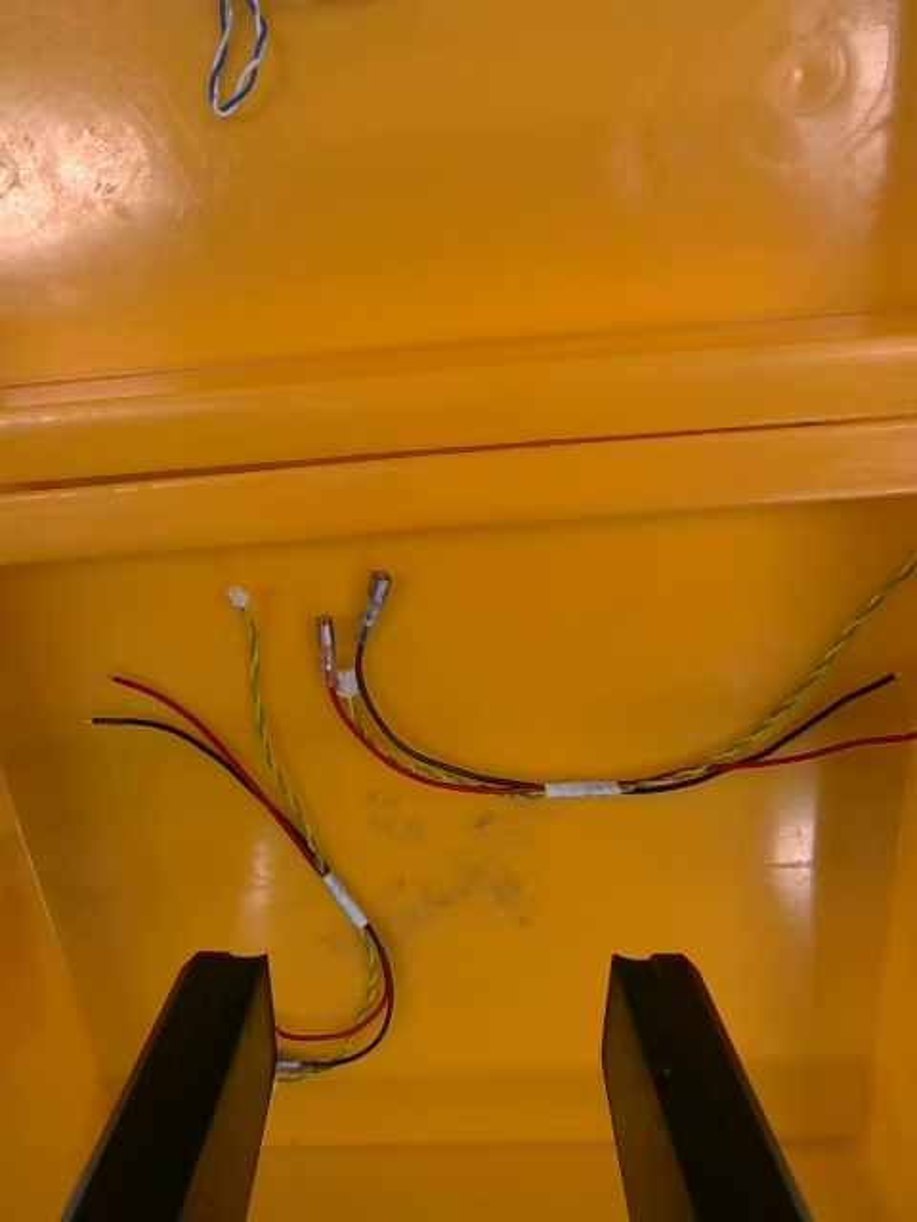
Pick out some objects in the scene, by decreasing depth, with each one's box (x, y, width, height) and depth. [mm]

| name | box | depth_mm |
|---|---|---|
| yellow plastic bin | [0, 0, 917, 1222] | 200 |
| blue and white wire | [208, 0, 59, 118] | 184 |

